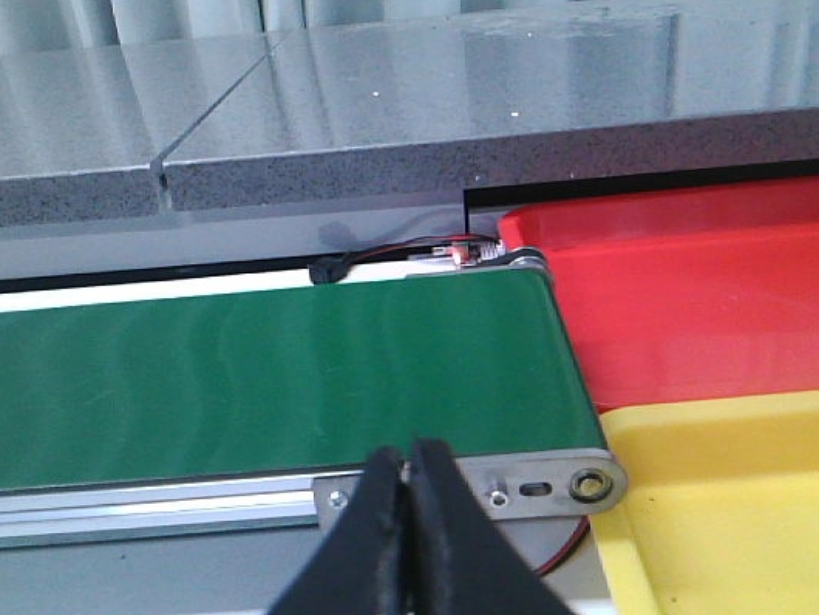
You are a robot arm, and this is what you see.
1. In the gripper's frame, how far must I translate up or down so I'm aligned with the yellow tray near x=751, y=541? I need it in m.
down by 0.14 meters
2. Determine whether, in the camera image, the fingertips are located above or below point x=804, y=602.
above
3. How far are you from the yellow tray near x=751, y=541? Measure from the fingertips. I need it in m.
roughly 0.26 meters
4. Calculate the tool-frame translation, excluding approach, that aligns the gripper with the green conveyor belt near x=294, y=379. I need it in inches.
left by 2 inches and down by 3 inches
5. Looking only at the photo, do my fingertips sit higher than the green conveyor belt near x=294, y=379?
no
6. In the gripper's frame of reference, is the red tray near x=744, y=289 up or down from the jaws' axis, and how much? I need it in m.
down by 0.10 meters
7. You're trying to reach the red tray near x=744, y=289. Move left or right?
right
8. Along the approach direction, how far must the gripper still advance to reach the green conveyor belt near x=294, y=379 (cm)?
roughly 21 centimeters
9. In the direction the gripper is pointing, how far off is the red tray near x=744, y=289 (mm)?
roughly 378 millimeters
